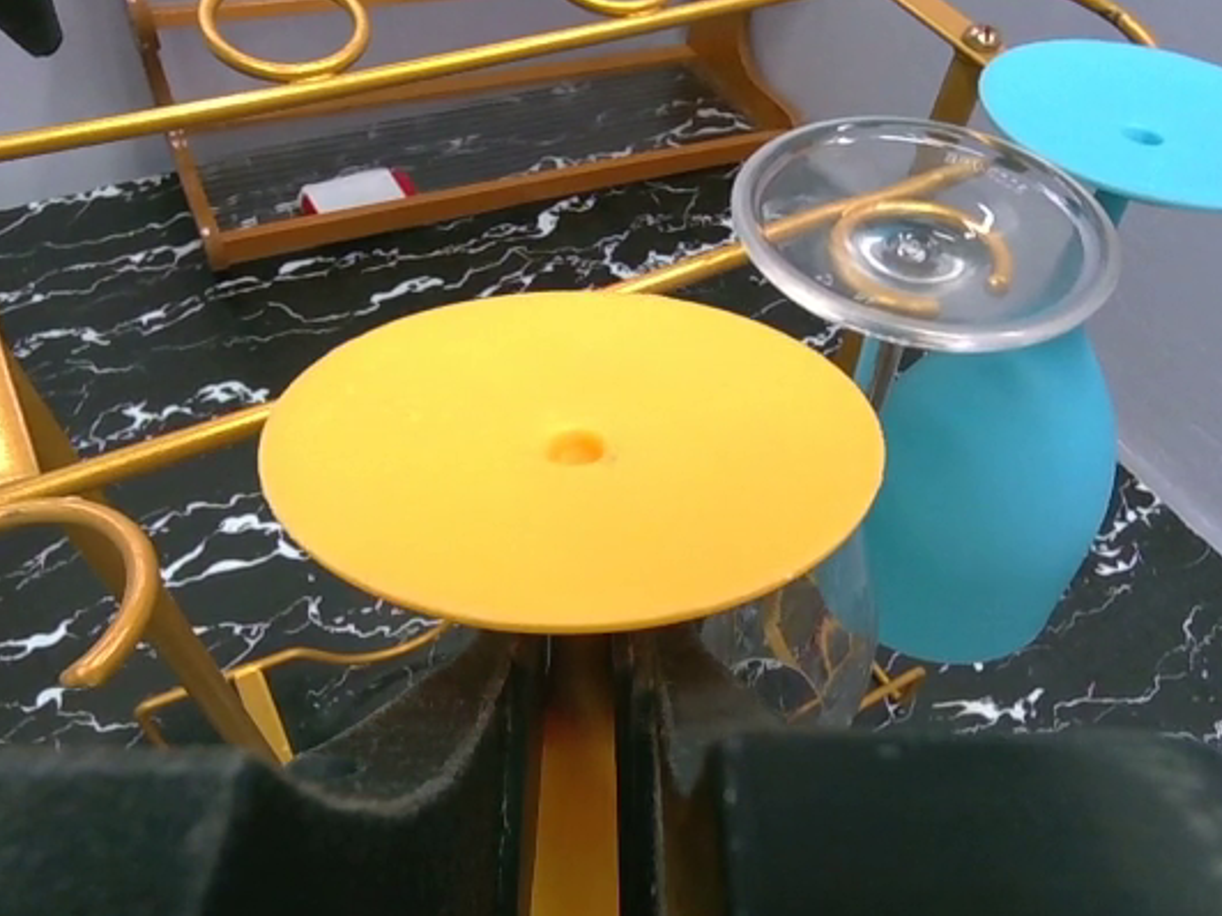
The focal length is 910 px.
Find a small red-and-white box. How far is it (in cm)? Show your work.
Position in the image: (380, 185)
Opposite edges: (299, 203), (409, 179)
Apparent span = √((409 − 299)² + (203 − 179)²) = 113 px
True span ≈ 8.3 cm
Distance = focal length × true span / apparent span = 910 × 8.3 / 113 = 66.8 cm
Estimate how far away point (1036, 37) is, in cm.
58.1
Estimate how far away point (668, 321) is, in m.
0.133
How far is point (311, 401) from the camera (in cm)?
11.4
